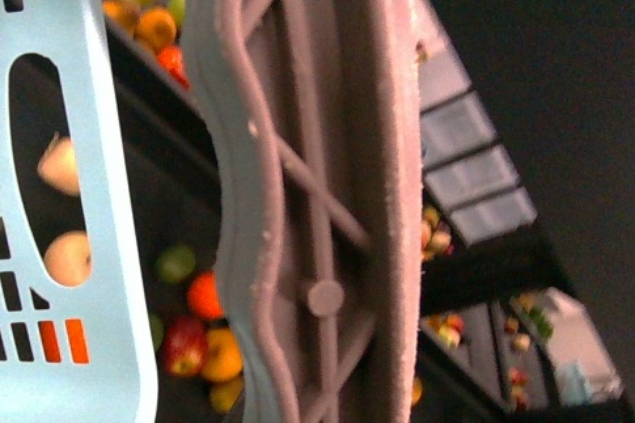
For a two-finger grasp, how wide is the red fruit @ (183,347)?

~66 millimetres

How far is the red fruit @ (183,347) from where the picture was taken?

~749 millimetres

